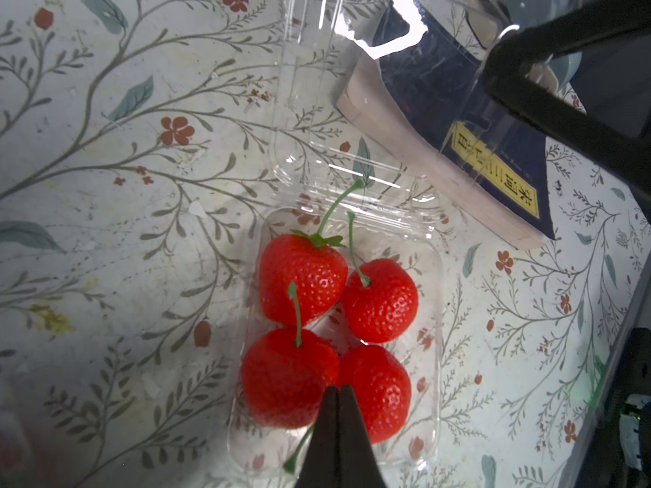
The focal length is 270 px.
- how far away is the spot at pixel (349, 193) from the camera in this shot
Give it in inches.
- 6.7 inches
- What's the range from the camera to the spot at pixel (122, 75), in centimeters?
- 13.6 centimeters
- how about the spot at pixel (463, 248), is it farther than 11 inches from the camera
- No
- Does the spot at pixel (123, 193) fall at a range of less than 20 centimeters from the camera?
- Yes
